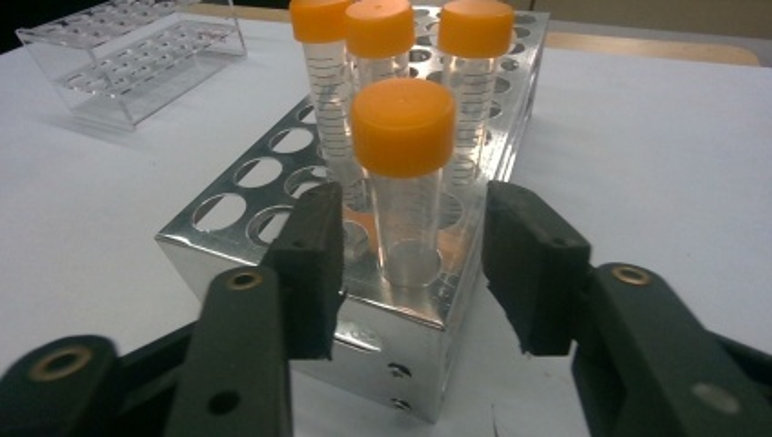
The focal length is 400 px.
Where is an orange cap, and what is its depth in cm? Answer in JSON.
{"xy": [379, 19], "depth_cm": 10.9}
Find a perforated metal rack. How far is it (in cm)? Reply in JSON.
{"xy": [397, 323], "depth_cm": 11.1}
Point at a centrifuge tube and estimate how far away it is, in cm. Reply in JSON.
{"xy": [476, 22], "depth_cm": 10.6}
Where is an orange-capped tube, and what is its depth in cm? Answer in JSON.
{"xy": [416, 126], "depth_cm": 6.7}
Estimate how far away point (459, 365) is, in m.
0.170
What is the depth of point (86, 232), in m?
0.246
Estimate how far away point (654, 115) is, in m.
0.297
